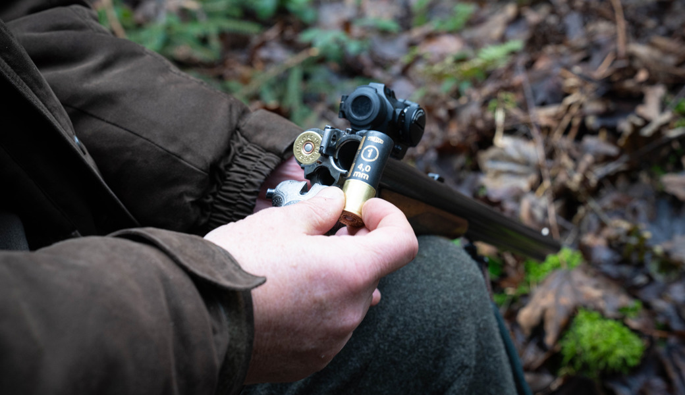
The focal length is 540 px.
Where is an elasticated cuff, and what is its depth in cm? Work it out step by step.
Pixel: (241, 185)
Opposite edges: (208, 230), (263, 150)
Size in the image = sqrt((263 - 208)**2 + (230 - 150)**2) = 97 px
True size ~ 7.8 cm
Distance = focal length * true size / size in the image = 540 * 7.8 / 97 = 43.4 cm
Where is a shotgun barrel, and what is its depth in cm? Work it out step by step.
Pixel: (457, 213)
Opposite edges: (381, 181), (555, 252)
Size in the image = sqrt((555 - 381)**2 + (252 - 181)**2) = 188 px
True size ~ 16.3 cm
Distance = focal length * true size / size in the image = 540 * 16.3 / 188 = 46.8 cm
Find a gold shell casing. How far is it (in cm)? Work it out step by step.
Pixel: (356, 201)
Opposite edges: (349, 224), (360, 181)
Size in the image = sqrt((360 - 349)**2 + (224 - 181)**2) = 44 px
True size ~ 2.6 cm
Distance = focal length * true size / size in the image = 540 * 2.6 / 44 = 31.9 cm
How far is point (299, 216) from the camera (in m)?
0.287
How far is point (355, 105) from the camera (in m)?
0.370
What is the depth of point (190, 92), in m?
0.430
